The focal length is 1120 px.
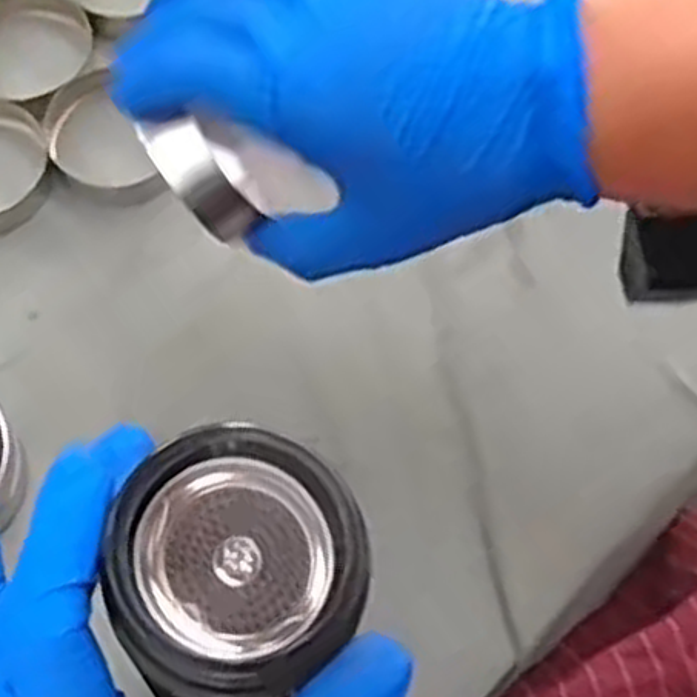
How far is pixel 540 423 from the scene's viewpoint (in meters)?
0.49

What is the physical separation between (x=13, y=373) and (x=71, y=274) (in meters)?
0.06

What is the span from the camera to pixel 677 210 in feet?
1.18

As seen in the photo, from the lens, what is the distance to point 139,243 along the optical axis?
1.624 feet

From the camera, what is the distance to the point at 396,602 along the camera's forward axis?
17.53 inches

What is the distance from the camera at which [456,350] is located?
1.608 ft

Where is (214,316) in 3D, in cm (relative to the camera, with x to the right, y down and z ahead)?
(-5.8, -1.4, 47.7)

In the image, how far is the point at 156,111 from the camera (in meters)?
0.36

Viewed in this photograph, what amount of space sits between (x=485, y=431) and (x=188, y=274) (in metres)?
0.14

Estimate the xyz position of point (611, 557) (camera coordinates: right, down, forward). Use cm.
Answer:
(10.1, 8.3, 46.5)

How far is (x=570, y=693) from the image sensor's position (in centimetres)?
44.6

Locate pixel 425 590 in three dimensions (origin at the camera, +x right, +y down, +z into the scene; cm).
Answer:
(2.9, 9.5, 44.7)

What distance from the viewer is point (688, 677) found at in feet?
1.48

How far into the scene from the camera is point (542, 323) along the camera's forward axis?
1.643ft

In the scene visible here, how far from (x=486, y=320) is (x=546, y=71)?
0.17m

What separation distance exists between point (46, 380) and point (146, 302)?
56mm

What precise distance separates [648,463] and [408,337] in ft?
0.36
